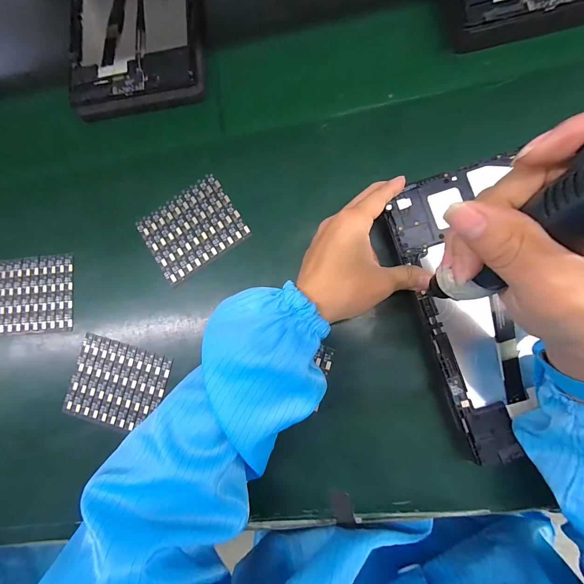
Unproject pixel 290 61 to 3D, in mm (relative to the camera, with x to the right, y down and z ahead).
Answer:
(-2, -259, 332)

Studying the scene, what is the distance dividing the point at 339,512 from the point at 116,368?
0.253 meters

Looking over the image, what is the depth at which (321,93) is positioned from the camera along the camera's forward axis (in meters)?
0.321

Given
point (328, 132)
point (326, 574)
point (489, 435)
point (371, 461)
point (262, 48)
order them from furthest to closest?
point (262, 48) > point (328, 132) > point (371, 461) > point (489, 435) > point (326, 574)

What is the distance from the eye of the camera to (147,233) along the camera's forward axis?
303 mm

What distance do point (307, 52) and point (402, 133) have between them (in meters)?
0.152

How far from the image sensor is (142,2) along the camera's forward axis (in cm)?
34.3

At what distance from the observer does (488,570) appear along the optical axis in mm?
218

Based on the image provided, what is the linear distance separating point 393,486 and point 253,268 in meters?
0.243

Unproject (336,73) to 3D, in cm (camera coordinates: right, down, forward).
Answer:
(4.9, -23.9, 32.5)

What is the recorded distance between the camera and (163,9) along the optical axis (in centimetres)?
33.7

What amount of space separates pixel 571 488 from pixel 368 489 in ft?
0.478

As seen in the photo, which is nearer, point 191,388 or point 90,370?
point 191,388

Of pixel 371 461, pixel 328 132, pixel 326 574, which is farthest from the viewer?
pixel 328 132

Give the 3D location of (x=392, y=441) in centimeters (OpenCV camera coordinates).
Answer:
(9.3, 13.9, 26.8)

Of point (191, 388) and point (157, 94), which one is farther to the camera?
point (157, 94)

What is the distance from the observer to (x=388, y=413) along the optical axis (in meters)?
0.274

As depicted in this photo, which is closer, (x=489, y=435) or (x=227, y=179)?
(x=489, y=435)

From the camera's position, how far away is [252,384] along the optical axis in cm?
19.9

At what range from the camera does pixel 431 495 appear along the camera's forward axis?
255mm

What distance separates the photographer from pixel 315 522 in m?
0.262

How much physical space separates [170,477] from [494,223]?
0.237 meters

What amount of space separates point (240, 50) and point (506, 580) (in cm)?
54.5
